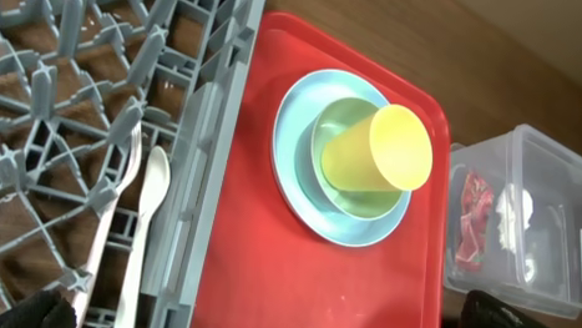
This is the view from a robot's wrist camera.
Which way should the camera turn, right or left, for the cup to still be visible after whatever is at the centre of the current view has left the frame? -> Right
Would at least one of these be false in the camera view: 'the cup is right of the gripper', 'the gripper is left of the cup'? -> No
